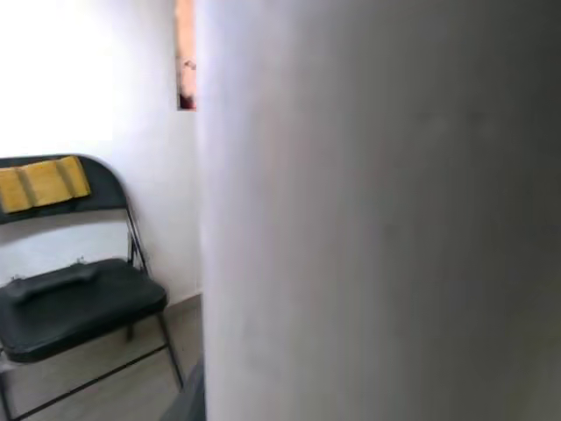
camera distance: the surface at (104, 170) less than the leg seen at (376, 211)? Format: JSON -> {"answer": false}
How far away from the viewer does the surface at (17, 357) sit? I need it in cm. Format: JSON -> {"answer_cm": 76.4}
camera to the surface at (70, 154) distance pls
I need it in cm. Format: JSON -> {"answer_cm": 98.1}
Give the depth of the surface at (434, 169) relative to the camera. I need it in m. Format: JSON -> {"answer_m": 0.034}
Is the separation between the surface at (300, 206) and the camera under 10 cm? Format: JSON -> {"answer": true}
